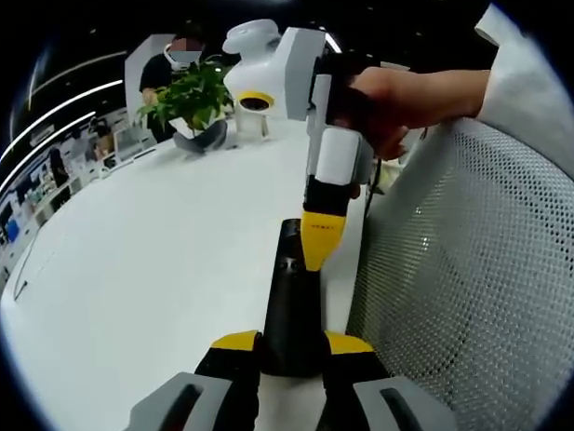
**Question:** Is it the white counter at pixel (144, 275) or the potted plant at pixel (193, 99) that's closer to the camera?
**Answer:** the white counter

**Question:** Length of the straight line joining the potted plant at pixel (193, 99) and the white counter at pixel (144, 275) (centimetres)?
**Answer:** about 54 centimetres

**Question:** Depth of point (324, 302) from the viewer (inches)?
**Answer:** about 6 inches

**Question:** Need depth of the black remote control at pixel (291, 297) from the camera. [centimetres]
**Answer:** about 13 centimetres

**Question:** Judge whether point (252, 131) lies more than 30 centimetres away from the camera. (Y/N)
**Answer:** Y

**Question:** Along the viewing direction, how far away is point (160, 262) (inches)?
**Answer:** about 7 inches

